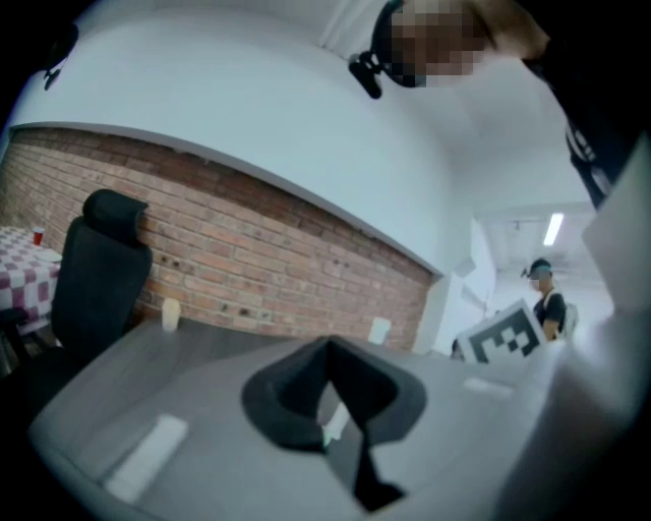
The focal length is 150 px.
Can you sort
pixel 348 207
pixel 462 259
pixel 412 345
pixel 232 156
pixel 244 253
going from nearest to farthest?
pixel 232 156 → pixel 244 253 → pixel 348 207 → pixel 462 259 → pixel 412 345

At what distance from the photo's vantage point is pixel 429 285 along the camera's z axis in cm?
127.8

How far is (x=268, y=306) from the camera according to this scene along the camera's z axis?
0.628 metres

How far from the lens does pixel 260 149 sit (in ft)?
1.554

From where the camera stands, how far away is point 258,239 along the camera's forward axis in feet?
2.000

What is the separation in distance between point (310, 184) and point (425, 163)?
3.694 feet

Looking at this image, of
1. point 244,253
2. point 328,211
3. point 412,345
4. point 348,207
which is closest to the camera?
point 244,253

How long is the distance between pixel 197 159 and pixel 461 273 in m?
2.095

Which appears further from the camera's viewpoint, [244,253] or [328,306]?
[328,306]

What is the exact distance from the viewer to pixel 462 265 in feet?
3.631

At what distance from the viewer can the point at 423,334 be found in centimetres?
117.1

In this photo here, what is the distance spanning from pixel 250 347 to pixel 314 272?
0.423 metres

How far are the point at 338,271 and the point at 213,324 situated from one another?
62.9 centimetres

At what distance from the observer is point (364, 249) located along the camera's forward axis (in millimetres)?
873

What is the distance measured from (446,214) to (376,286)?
102.2cm

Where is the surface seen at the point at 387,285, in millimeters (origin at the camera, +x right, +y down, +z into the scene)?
(410, 174, 975)

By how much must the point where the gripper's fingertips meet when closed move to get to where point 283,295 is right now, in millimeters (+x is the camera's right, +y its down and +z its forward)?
(-198, 109, 551)

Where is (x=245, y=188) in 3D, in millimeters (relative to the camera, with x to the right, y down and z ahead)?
(-339, -300, 572)

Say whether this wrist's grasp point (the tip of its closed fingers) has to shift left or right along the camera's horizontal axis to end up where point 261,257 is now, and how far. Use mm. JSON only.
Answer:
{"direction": "left", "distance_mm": 277}

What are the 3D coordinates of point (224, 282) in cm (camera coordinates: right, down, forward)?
(-40.7, 9.2, 54.6)

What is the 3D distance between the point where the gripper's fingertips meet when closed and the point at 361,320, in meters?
0.857

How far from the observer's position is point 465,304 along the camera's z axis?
6.357 ft

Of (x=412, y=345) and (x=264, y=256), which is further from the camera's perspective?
(x=412, y=345)

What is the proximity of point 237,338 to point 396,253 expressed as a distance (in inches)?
40.65

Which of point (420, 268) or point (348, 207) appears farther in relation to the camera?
point (420, 268)

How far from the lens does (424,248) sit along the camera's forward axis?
97.2cm

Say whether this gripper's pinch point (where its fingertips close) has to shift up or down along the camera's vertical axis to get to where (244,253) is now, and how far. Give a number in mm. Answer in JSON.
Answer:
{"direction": "up", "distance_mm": 76}
